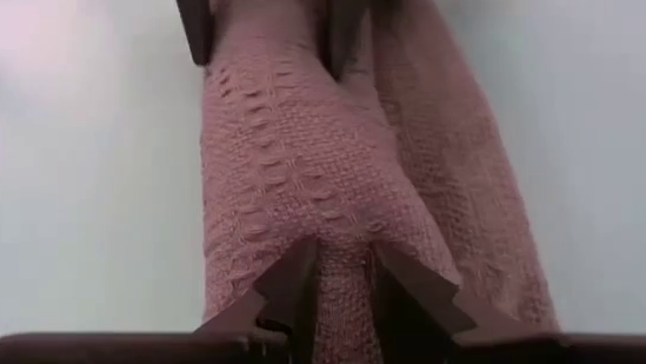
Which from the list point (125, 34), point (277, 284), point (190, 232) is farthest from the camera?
point (125, 34)

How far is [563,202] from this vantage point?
0.441 ft

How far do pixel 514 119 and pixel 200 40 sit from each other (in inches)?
5.02

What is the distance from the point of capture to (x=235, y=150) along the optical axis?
0.127 m

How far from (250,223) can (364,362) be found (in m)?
0.050

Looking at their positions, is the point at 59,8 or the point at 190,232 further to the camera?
the point at 59,8

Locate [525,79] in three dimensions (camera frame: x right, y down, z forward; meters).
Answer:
(0.082, -0.041, 0.159)

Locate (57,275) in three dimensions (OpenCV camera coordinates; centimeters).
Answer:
(-11.6, 4.0, 15.7)

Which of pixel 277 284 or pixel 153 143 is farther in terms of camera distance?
pixel 153 143

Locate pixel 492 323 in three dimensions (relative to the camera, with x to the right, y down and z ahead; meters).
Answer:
(0.028, 0.023, 0.063)

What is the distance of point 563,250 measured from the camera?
12.8 cm

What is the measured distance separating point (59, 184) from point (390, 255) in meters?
0.167

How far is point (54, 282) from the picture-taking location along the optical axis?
15.6 centimetres

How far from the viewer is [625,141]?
0.140 metres

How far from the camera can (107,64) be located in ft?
0.678

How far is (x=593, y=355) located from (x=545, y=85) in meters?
0.144

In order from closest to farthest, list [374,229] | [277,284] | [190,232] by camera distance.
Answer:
[277,284], [374,229], [190,232]

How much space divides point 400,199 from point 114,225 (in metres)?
0.123

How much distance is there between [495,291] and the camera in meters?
0.119

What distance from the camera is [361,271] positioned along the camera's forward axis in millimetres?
106

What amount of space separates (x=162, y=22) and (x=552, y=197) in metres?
0.212

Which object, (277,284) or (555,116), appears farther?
(555,116)

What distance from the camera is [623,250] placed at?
0.407 ft
